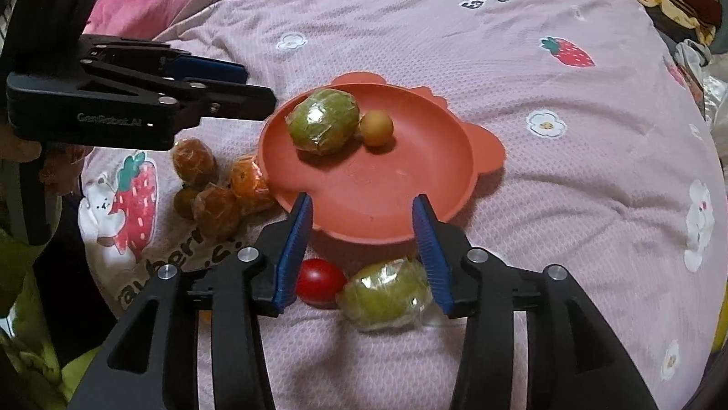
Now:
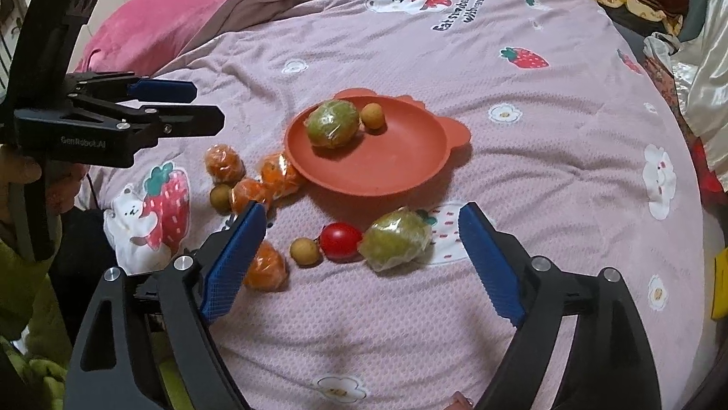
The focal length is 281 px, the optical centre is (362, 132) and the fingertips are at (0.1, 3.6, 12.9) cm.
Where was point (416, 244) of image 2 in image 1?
[412, 311]
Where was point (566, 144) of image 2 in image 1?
[616, 174]
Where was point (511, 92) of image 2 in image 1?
[556, 97]
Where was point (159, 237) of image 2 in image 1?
[125, 240]
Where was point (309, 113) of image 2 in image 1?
[295, 105]
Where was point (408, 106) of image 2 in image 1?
[425, 104]
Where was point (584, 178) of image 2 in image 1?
[627, 217]
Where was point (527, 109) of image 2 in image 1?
[572, 120]
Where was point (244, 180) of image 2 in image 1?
[209, 187]
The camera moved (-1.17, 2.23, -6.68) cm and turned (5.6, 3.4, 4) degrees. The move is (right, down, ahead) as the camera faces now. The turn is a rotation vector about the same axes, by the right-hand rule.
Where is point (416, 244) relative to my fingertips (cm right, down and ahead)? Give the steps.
Same point in image 1: (412, 311)
Lens distortion: too large to triangulate
Depth ~ 17.4 cm
Right of the camera ~ 3.6 cm
Down from the camera ~ 7.4 cm
Offset = (right, down, depth) - fingertips = (3.6, 7.4, 17.4) - (0.1, 3.6, 12.9) = (3.5, 3.8, 4.5) cm
Between the fingers? no
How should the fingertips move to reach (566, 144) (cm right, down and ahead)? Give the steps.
Same point in image 1: (616, 174)
Lens distortion: too large to triangulate
Depth ~ 22.4 cm
Right of the camera ~ 20.3 cm
Down from the camera ~ 1.2 cm
Offset = (right, down, depth) - fingertips = (20.3, 1.2, 22.4) - (0.1, 3.6, 12.9) = (20.2, -2.4, 9.5) cm
Between the fingers? no
